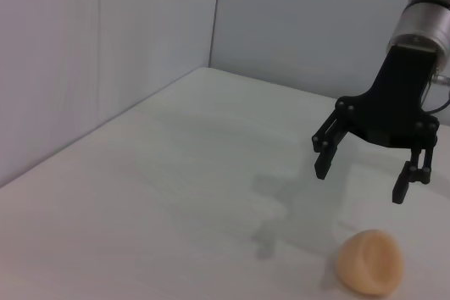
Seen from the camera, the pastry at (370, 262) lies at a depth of 0.45 metres.
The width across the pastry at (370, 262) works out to 0.06 metres.
